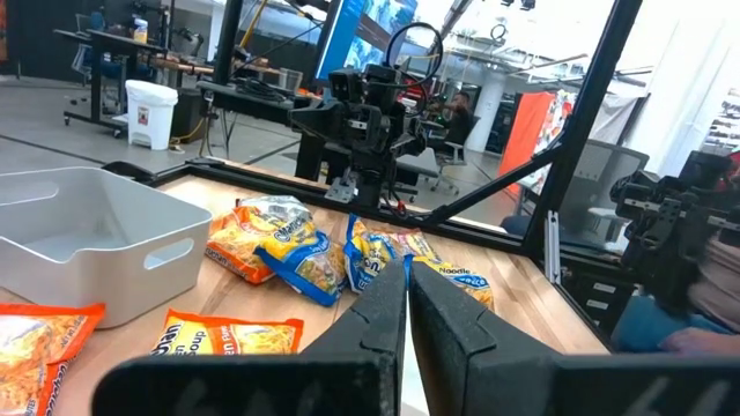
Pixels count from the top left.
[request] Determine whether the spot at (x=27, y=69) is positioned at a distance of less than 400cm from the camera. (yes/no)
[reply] No.
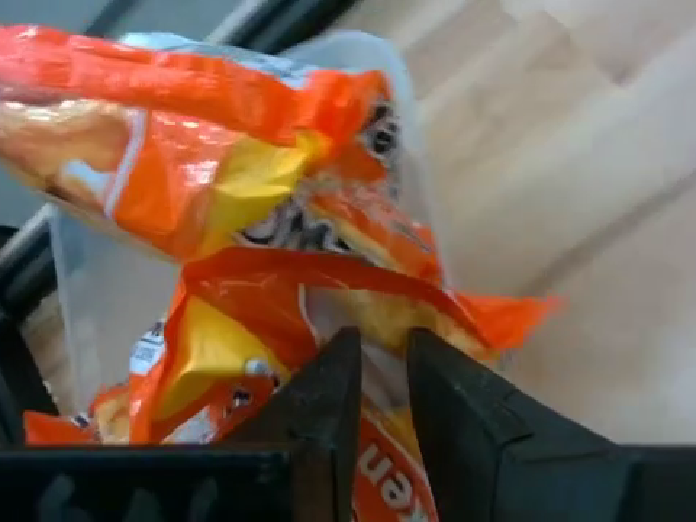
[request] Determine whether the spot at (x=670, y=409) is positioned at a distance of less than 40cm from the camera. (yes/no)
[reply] Yes.
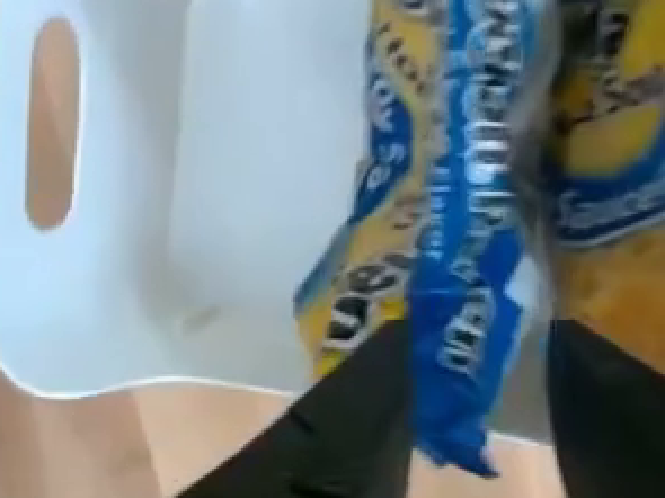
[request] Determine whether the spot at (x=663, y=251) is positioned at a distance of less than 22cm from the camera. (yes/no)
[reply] Yes.
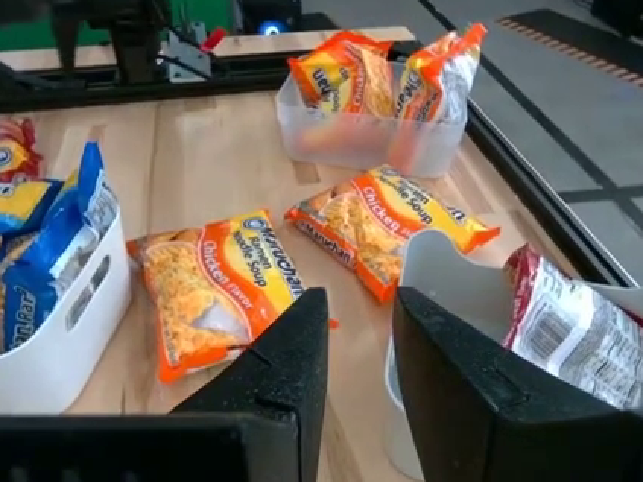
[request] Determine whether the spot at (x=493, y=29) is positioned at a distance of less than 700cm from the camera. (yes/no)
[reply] Yes.
